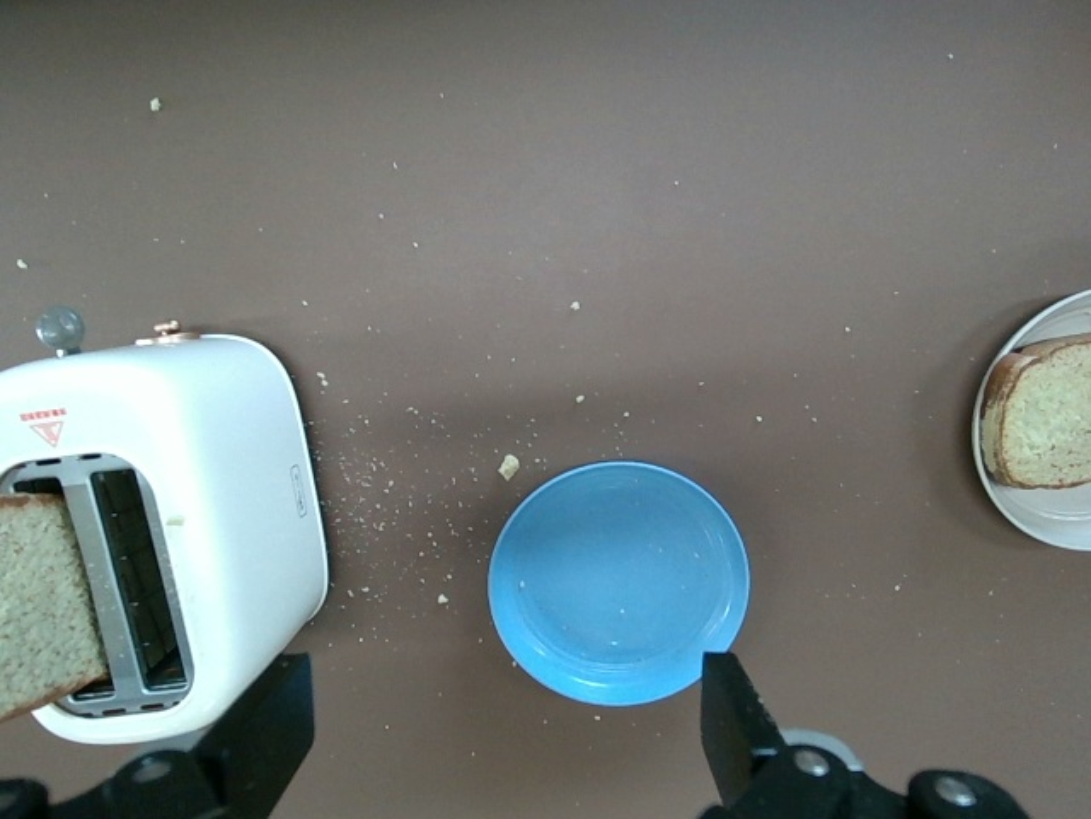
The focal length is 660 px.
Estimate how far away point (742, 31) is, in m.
0.46
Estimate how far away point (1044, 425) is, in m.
0.47
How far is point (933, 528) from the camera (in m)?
0.52
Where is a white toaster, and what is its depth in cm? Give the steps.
Position in the image: (220, 444)
Endpoints: (137, 344), (195, 728)
Span in the image = sqrt((195 - 137)^2 + (728 - 344)^2) = 388 px
Physical span ≈ 22.2 cm
Distance = focal length * physical span / span in the image = 660 * 22.2 / 388 = 37.8 cm
